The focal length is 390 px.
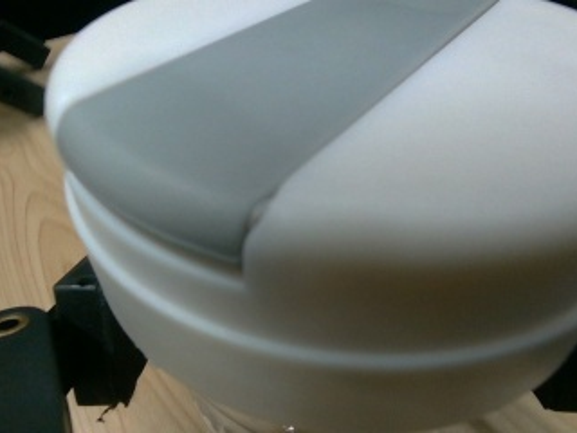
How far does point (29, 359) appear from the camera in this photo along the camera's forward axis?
59 mm

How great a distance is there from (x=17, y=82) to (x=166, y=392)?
0.794 feet

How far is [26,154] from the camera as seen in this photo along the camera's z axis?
254 millimetres

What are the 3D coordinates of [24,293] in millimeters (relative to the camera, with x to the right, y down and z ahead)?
(-121, 35, 175)

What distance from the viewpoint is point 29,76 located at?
1.119 ft

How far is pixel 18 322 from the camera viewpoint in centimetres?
6.7

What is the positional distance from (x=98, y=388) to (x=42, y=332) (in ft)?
0.060

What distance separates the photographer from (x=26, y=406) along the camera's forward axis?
0.167 feet

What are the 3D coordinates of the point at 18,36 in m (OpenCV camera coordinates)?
(-0.230, -0.154, 0.326)

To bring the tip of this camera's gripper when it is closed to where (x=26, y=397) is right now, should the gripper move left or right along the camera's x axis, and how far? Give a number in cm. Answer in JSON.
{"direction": "left", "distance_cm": 4.1}

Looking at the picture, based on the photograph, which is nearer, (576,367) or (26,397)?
(26,397)

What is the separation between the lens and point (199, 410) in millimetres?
138

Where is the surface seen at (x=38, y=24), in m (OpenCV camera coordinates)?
(-0.286, -0.220, 0.437)

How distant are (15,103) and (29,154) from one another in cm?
4.6

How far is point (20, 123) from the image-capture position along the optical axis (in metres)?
0.282

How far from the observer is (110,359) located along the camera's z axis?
0.073m

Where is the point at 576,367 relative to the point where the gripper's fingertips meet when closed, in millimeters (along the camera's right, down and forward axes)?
(47, 21, -40)

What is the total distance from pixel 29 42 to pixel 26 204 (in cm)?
19.9

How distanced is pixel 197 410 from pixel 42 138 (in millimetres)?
228

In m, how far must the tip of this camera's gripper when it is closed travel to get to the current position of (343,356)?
0.064

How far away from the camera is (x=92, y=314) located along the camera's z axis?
0.234 feet
